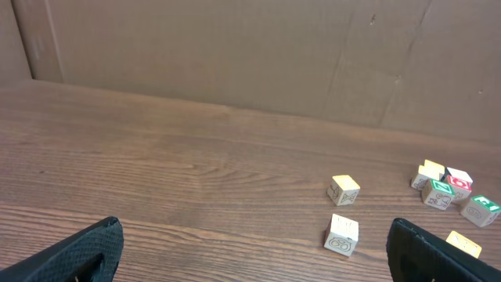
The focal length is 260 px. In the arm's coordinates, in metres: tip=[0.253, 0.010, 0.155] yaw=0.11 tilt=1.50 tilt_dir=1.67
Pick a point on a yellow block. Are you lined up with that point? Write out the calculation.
Yellow block: at (463, 241)
Spot straight below the gripper: below the image
Offset right in the image ≈ 0.271 m
Offset up in the image ≈ 0.129 m
Image right, in the arm's axes = (cos(yaw), sin(yaw)) = (cos(0.11), sin(0.11)) = (0.994, 0.110)
Image up, in the arm's axes = (-sin(yaw), cos(yaw)) = (-0.110, 0.994)
Move = offset right * image right + offset up * image up = 0.271 * (0.994, 0.110) + 0.129 * (-0.110, 0.994) = (0.255, 0.158) m
New position = tip + move = (0.253, 0.010) + (0.255, 0.158) = (0.508, 0.168) m
Length of the move = sqrt(0.255^2 + 0.158^2) = 0.300 m
Lined up (within 0.02 m)? 0.300 >= 0.02, so no
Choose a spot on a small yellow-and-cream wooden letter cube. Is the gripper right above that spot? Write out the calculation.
Small yellow-and-cream wooden letter cube: at (343, 190)
Spot straight below the gripper: below the image
Offset right in the image ≈ 0.148 m
Offset up in the image ≈ 0.202 m
Image right, in the arm's axes = (cos(yaw), sin(yaw)) = (cos(0.11), sin(0.11)) = (0.994, 0.110)
Image up, in the arm's axes = (-sin(yaw), cos(yaw)) = (-0.110, 0.994)
Move = offset right * image right + offset up * image up = 0.148 * (0.994, 0.110) + 0.202 * (-0.110, 0.994) = (0.125, 0.217) m
New position = tip + move = (0.253, 0.010) + (0.125, 0.217) = (0.378, 0.227) m
Length of the move = sqrt(0.125^2 + 0.217^2) = 0.250 m
Lined up (within 0.02 m)? 0.250 >= 0.02, so no
